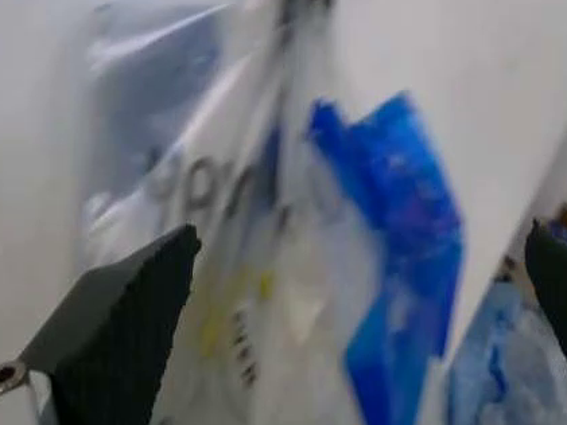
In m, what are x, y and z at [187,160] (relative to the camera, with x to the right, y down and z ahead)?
(-0.065, -0.027, 0.315)

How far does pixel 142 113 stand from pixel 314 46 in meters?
0.149

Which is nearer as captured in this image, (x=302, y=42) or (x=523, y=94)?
(x=302, y=42)

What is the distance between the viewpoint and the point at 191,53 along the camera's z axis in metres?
0.318

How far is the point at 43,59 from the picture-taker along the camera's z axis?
299 millimetres

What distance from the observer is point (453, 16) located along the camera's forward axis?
445 millimetres

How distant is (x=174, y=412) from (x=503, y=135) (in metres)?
0.468

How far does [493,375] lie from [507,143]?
54.8cm

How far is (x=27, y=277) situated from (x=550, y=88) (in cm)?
61.6

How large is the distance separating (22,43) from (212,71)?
11.6cm

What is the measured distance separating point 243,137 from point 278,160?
51 millimetres

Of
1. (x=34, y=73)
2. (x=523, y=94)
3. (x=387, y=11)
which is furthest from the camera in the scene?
(x=523, y=94)

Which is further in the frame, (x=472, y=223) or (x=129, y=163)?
(x=472, y=223)

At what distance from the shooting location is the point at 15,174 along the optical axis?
0.313 metres

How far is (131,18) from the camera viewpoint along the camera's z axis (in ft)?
1.014

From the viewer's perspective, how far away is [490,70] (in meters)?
0.501

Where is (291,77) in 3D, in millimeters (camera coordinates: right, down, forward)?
(8, -83, 364)

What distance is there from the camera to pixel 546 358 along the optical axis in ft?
3.022

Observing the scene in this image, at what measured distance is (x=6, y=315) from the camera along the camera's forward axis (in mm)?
335

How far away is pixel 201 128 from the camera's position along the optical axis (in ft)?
1.048

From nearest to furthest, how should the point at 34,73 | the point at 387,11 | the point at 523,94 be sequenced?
the point at 34,73
the point at 387,11
the point at 523,94

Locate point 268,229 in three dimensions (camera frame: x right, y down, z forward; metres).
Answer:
(-0.012, 0.012, 0.404)

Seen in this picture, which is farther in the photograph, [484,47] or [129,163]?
[484,47]
